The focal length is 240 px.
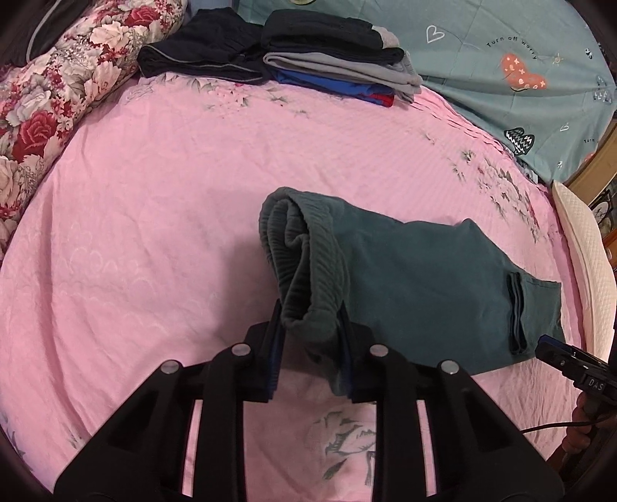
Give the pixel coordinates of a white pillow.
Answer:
(586, 247)

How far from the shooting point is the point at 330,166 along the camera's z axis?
9.57 inches

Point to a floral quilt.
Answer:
[58,89]

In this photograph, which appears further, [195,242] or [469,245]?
[469,245]

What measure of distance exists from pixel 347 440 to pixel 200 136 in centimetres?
30.6

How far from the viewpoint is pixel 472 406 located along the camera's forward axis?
46mm

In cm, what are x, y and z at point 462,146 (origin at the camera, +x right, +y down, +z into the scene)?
(31.9, -20.4, 38.1)

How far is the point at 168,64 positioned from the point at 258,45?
15.3cm

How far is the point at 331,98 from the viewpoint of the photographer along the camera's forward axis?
0.32 meters

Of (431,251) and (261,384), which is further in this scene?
(431,251)

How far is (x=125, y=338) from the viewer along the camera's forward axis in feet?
0.38

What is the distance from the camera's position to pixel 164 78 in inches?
10.25

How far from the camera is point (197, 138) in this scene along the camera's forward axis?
0.22 metres

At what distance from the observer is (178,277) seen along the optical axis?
151 millimetres

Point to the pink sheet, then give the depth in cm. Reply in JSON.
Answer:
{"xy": [154, 193], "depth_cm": 17.6}

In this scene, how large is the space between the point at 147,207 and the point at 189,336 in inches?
4.56

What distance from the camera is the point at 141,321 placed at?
12.7 cm

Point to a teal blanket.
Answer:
(501,58)

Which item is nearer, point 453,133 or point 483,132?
point 453,133

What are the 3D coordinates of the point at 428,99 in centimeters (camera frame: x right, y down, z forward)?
(26.8, -32.5, 40.7)

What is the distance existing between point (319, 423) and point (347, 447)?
0.095ft
